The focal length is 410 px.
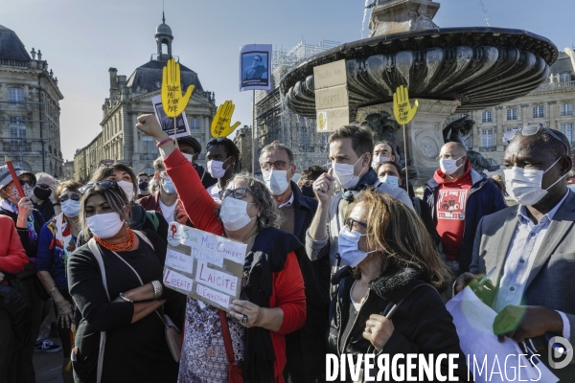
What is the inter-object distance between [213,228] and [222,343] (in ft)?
2.26

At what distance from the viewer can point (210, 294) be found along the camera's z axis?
2.10 meters

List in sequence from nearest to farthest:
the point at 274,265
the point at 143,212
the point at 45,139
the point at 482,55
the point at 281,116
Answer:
the point at 274,265 < the point at 143,212 < the point at 482,55 < the point at 281,116 < the point at 45,139

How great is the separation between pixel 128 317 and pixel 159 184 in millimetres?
2449

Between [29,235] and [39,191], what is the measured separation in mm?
1568

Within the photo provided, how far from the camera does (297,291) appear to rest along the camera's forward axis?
2.27m

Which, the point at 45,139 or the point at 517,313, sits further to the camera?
the point at 45,139

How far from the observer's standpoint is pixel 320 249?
2562 millimetres

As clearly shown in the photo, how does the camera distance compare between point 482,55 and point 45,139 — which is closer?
point 482,55

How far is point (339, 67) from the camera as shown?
4699 mm

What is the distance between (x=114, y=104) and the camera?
72062mm

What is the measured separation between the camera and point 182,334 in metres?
2.62

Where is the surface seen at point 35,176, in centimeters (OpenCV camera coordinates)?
(-360, -21, 585)

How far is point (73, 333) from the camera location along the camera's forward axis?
3.13 m

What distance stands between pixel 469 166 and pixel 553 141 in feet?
6.64

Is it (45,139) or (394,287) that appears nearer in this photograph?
(394,287)

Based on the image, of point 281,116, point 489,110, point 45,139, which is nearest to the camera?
point 281,116

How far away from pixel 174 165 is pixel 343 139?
1.12m

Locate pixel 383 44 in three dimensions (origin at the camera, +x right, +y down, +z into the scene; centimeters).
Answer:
(141, -216, 600)

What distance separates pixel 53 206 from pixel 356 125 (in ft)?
16.7

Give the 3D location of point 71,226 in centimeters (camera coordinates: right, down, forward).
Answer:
(-190, 31, 359)

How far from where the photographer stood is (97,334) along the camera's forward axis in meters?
2.43

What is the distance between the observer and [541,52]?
6.48 meters
